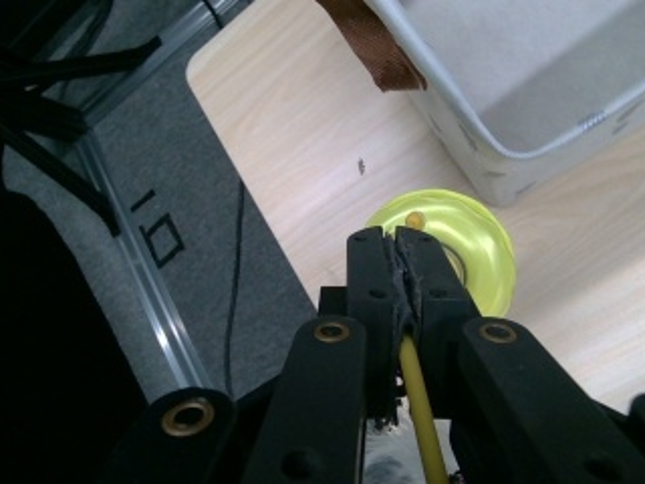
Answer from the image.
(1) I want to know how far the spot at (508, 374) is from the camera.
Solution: 6.3 centimeters
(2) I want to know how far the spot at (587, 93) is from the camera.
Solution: 34.2 centimeters
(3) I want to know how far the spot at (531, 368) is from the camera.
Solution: 6.4 centimeters
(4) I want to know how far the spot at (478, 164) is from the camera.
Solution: 25.6 centimeters
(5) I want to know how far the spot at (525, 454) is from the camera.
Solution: 5.2 centimeters
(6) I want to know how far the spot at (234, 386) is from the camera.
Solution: 118.5 centimeters
